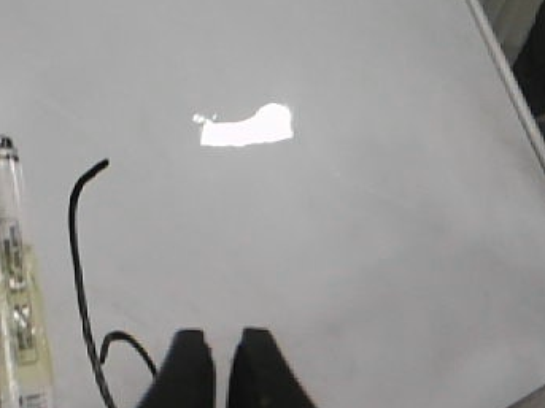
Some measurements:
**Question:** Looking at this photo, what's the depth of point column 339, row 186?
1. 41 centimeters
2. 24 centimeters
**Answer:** 1.

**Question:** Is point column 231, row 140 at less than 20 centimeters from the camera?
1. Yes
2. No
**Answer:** 2.

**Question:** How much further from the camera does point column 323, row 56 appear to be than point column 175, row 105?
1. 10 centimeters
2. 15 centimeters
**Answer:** 1.

